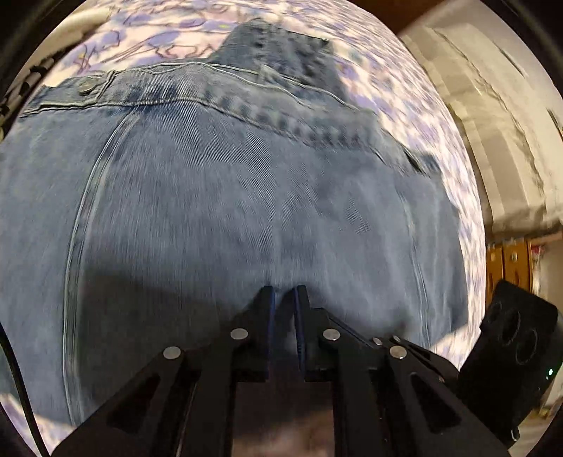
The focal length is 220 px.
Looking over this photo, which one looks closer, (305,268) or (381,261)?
(305,268)

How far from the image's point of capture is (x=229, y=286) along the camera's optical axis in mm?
117

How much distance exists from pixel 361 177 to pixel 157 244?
0.172 m

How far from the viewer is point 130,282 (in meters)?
0.092

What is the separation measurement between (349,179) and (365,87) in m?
0.178

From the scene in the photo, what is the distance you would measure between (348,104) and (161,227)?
218 mm

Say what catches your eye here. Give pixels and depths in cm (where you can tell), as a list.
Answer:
- floral purple-and-white bedsheet (405, 105): 28.2 cm
- wooden cabinet (510, 260)
- metal button (86, 86)
- large blue denim garment (225, 211): 12.3 cm

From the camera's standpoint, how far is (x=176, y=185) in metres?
0.112

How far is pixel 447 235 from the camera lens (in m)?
0.242

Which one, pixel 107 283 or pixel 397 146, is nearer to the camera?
pixel 107 283

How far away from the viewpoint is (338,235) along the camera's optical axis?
159mm

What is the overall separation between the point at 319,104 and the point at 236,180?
0.124 metres

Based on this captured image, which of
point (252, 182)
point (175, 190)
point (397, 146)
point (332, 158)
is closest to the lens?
point (175, 190)

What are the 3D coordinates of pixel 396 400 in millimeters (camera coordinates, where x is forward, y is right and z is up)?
(45, 35, -50)

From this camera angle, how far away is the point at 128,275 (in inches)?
3.65

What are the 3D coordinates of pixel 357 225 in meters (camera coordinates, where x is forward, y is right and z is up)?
(0.170, 0.064, 0.011)

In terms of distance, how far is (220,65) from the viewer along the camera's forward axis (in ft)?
0.452

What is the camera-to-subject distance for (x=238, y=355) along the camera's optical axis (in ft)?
0.222
